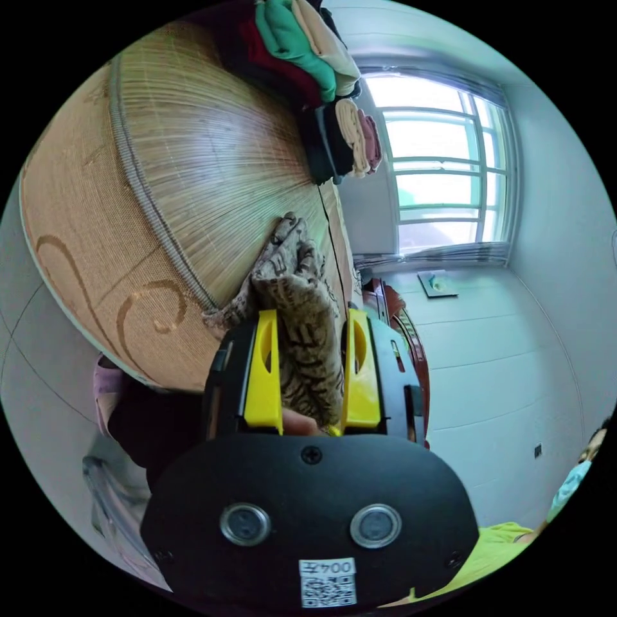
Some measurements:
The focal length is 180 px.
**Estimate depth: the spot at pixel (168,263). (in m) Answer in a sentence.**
Measured from the camera, the spot at pixel (168,263) is 0.117 m away.

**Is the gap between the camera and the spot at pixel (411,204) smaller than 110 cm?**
No

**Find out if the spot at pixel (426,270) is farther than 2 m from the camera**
Yes

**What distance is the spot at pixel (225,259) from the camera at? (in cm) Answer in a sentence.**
The spot at pixel (225,259) has a depth from the camera of 18.5 cm.

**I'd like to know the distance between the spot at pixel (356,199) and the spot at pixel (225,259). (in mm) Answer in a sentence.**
Measured point to point, the spot at pixel (356,199) and the spot at pixel (225,259) are 2423 mm apart.

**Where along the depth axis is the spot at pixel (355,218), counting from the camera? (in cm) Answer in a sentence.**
Measured from the camera, the spot at pixel (355,218) is 223.8 cm away.

